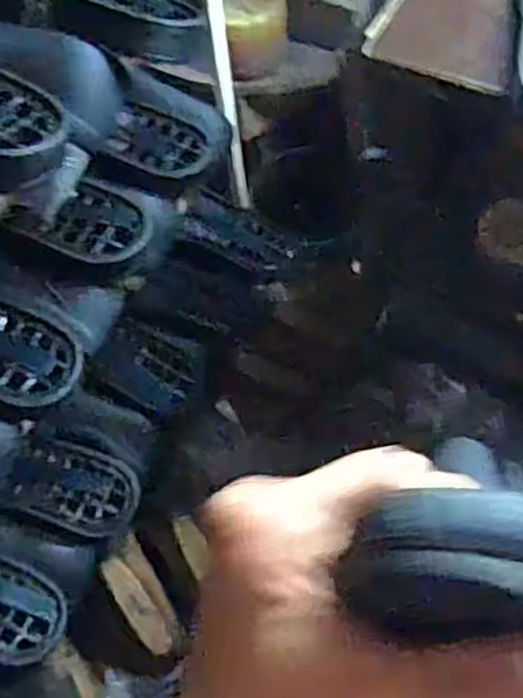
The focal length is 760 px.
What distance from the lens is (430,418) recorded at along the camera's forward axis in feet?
3.39

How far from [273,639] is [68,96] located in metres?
0.41

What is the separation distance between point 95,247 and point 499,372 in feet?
1.87

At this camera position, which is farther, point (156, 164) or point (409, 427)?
point (409, 427)

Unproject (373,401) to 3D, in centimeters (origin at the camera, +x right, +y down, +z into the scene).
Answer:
(15.4, 7.1, 105.3)

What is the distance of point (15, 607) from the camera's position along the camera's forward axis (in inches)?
29.93

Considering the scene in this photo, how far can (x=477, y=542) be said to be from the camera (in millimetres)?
213

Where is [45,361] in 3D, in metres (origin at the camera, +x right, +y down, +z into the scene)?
(-0.176, 0.008, 0.644)

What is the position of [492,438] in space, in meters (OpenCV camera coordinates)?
(0.302, 0.116, 0.997)

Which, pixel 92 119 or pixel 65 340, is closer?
pixel 92 119

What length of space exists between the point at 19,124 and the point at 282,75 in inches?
22.83

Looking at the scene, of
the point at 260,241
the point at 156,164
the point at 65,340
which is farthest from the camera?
the point at 260,241

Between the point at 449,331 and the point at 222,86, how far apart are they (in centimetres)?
44.2

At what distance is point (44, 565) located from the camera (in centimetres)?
79.2

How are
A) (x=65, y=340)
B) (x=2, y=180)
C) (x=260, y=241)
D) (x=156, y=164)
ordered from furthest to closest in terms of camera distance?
(x=260, y=241), (x=156, y=164), (x=65, y=340), (x=2, y=180)

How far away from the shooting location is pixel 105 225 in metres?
0.68

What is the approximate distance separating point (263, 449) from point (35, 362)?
1.495 ft

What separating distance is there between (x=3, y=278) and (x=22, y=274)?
0.052 ft

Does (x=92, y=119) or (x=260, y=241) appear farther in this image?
(x=260, y=241)

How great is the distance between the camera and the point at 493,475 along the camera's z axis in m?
1.00

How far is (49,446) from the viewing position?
0.83 m

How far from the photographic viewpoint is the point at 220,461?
100.9 cm

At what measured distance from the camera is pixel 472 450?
3.344ft
